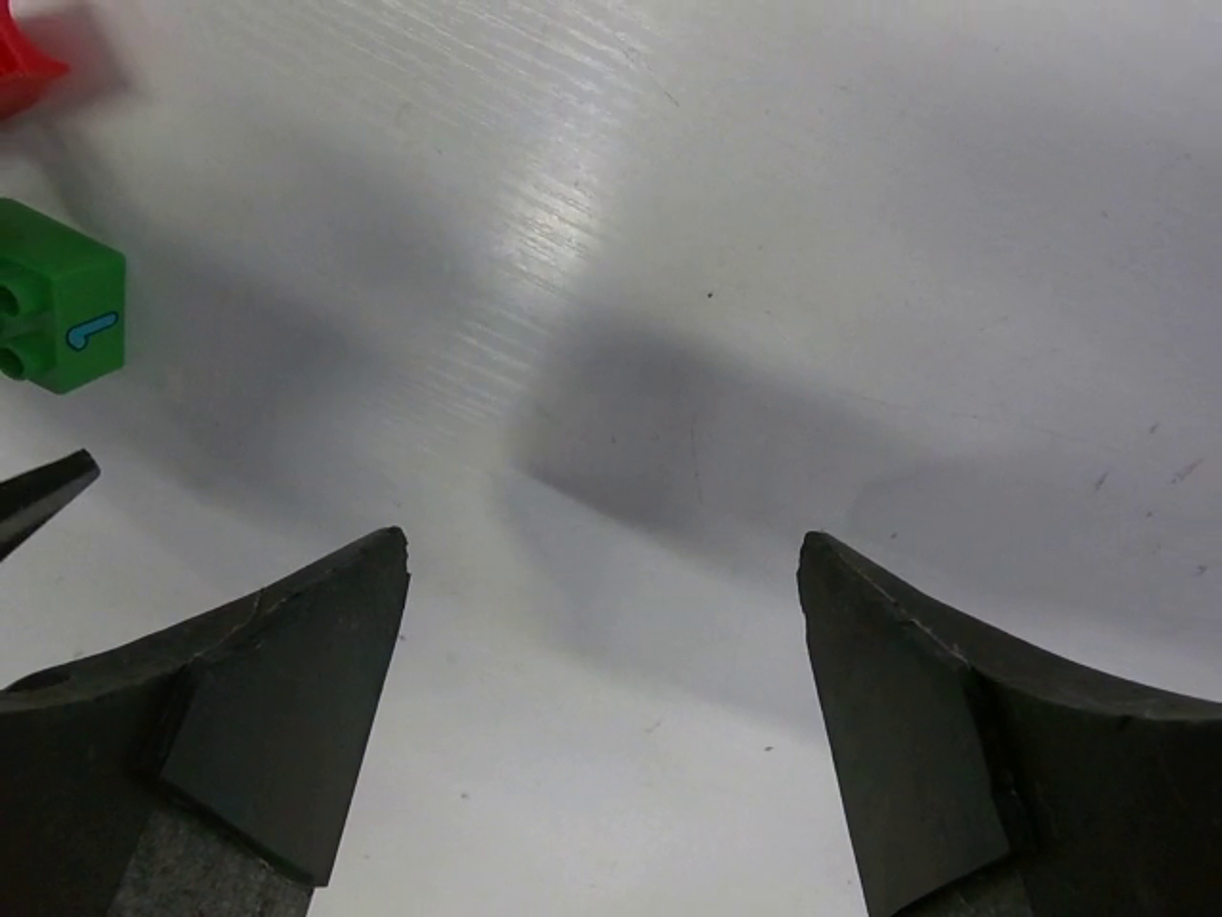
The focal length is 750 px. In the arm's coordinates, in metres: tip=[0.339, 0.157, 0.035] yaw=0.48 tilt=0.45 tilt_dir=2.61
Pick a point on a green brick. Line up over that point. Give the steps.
Green brick: at (58, 306)
Going straight down, the gripper lands at: (628, 489)
Gap right in the image ≈ -0.124 m
Gap up in the image ≈ 0.040 m
Image right, in the arm's axes = (cos(yaw), sin(yaw)) = (cos(0.48), sin(0.48)) = (0.887, 0.462)
Image up, in the arm's axes = (-sin(yaw), cos(yaw)) = (-0.462, 0.887)
Move = gap right * image right + gap up * image up = -0.124 * (0.887, 0.462) + 0.040 * (-0.462, 0.887) = (-0.128, -0.022) m
Target = tip + move = (0.339, 0.157) + (-0.128, -0.022) = (0.211, 0.135) m
Distance to move = sqrt((-0.128)^2 + (-0.022)^2) = 0.130 m
Lined up to begin with (within 0.02 m)? 0.130 >= 0.02, so no
